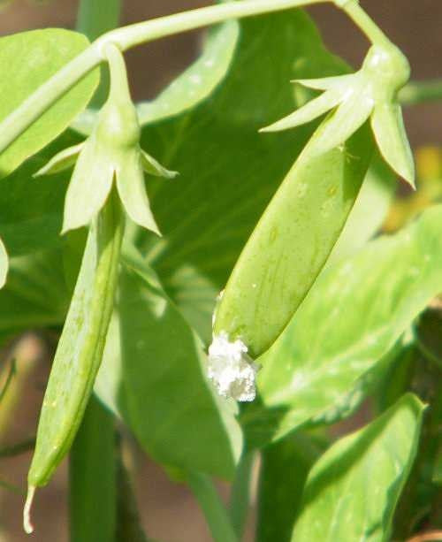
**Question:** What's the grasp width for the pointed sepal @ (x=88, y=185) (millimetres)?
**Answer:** That'd be about 5mm.

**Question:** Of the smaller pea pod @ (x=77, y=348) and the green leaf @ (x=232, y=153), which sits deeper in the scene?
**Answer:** The green leaf is farther.

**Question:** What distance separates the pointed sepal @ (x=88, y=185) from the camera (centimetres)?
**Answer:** Roughly 24.7cm from the viewpoint.

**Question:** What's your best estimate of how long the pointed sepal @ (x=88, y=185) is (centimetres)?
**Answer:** Maybe 1.2cm.

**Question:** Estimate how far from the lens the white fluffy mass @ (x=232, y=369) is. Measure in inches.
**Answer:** About 9.7in.

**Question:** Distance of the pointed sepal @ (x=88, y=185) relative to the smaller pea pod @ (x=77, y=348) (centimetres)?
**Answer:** My estimate is 2.3cm.

